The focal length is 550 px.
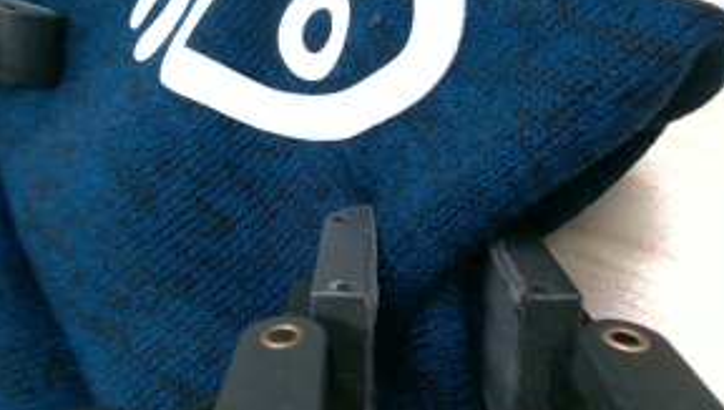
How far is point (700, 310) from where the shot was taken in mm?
108

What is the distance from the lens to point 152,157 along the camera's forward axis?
0.315 ft

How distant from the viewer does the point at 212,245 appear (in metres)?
0.091

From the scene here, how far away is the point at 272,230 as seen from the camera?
9.3 cm

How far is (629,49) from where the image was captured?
0.072m

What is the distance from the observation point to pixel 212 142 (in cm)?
9.6

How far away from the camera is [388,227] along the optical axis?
8.4 cm

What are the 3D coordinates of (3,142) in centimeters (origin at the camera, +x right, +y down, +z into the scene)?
(-9.2, -1.6, 14.1)

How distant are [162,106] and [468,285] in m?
0.064

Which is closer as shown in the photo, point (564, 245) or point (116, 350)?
point (116, 350)

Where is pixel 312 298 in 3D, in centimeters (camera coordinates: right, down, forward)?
(-0.6, 1.2, 6.8)

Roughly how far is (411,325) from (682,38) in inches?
2.12

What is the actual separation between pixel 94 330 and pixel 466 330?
6.0cm

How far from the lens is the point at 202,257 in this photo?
0.298 feet

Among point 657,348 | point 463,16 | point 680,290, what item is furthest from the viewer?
point 680,290

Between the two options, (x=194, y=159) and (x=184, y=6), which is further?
(x=184, y=6)
